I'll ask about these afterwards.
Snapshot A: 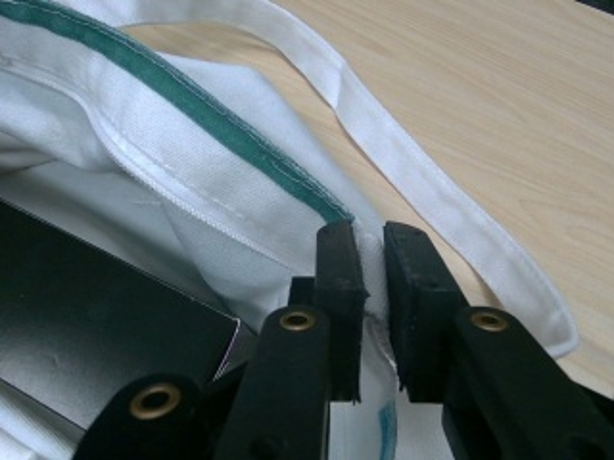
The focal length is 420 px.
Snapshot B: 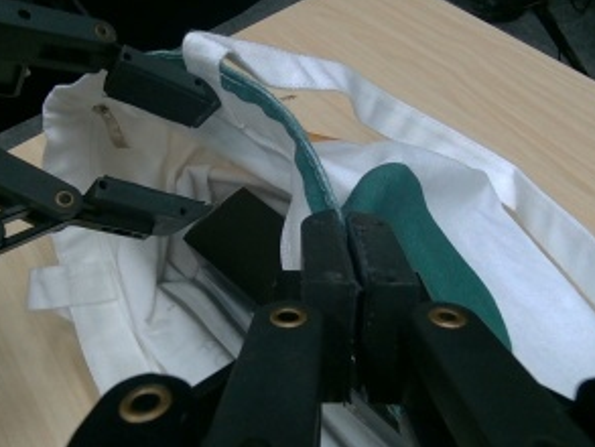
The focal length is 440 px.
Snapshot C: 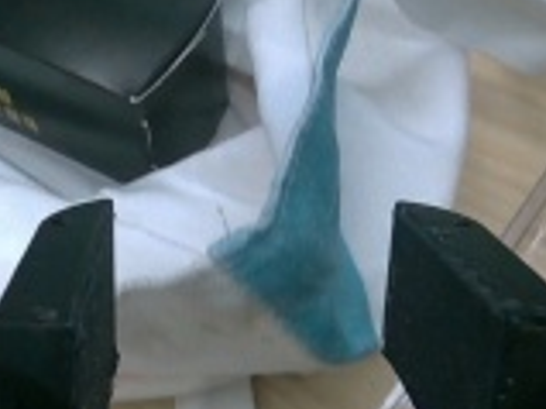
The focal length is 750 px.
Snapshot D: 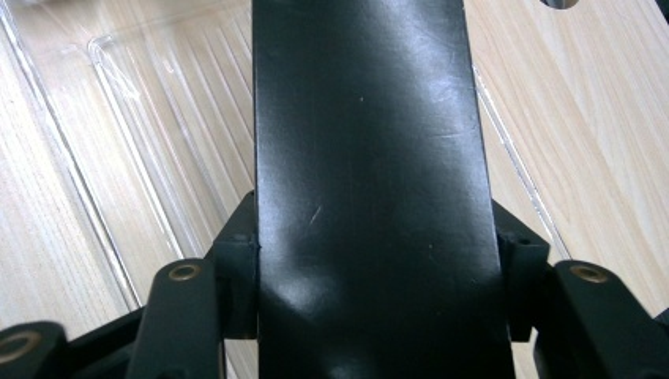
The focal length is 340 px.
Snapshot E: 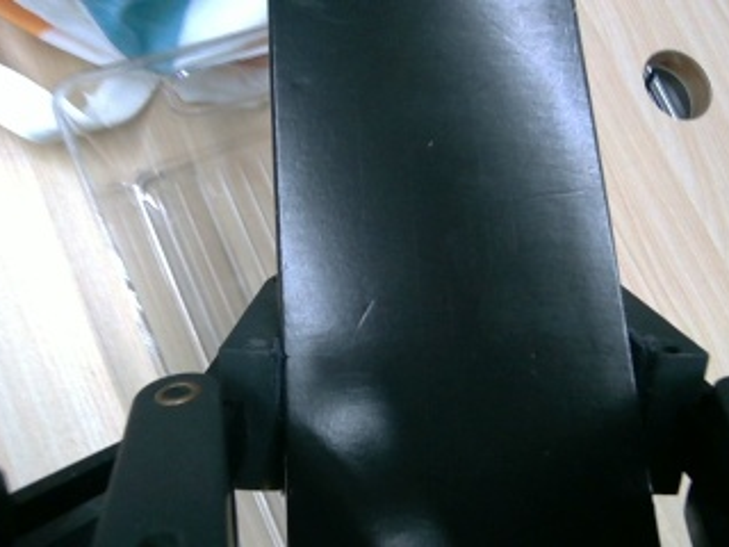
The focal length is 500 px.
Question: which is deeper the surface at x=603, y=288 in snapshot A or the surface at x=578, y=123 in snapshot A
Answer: The surface at x=578, y=123 in snapshot A.

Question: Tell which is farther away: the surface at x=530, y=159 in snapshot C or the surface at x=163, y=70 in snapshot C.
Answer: The surface at x=530, y=159 in snapshot C.

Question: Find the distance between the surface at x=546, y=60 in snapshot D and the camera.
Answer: 9.9 inches.

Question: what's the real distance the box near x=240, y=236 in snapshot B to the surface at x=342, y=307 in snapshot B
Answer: 7.0 inches.

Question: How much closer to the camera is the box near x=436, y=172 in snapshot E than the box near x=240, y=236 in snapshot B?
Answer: 6.8 inches.

